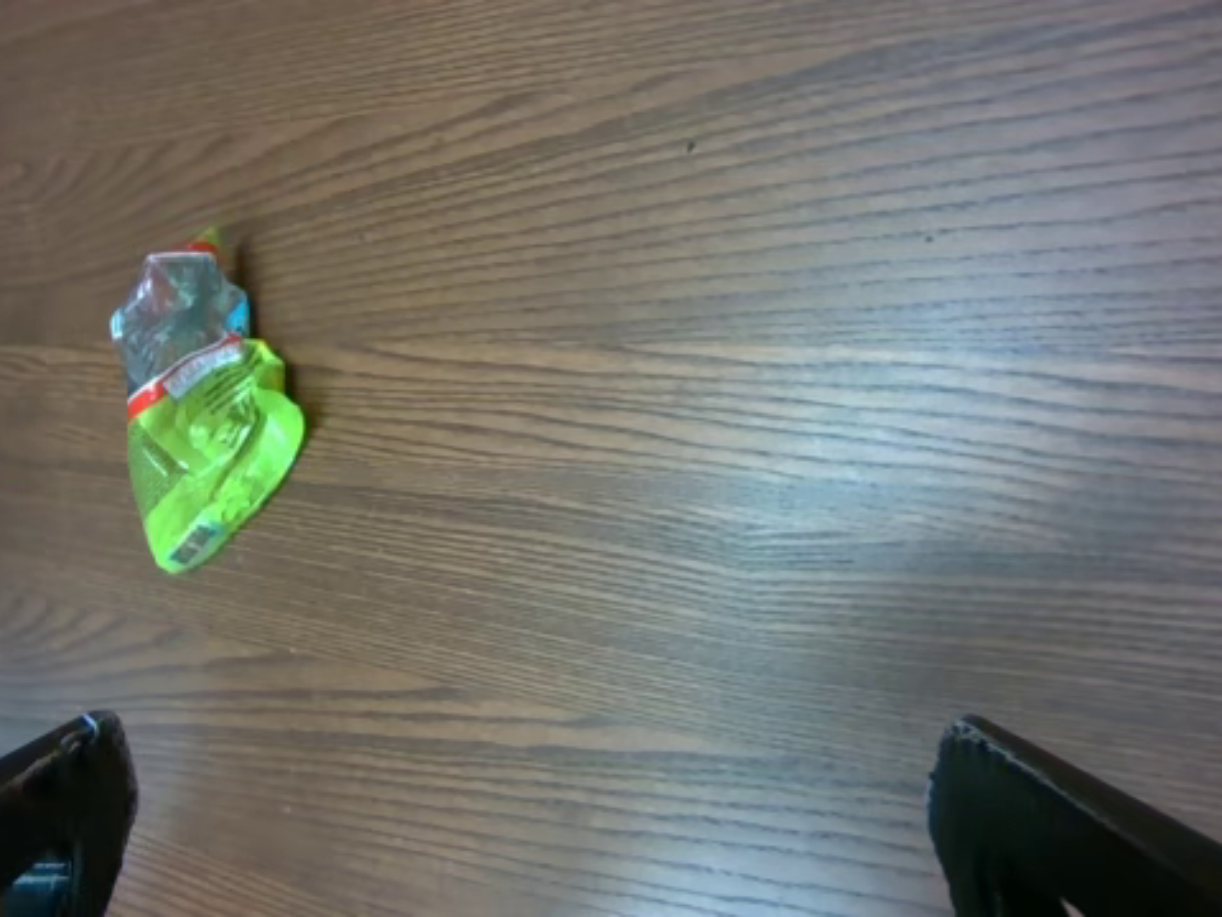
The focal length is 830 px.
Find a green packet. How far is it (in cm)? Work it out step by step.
Pixel: (215, 419)
Opposite edges: (171, 367), (247, 517)
Apparent size = sqrt((247 - 171)^2 + (517 - 367)^2) = 168 px
Physical size ≈ 8.6 cm
Distance from the camera = focal length * physical size / apparent size = 830 * 8.6 / 168 = 42.5 cm
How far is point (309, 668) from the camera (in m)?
0.431
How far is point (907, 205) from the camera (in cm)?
31.8
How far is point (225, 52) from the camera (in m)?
0.474
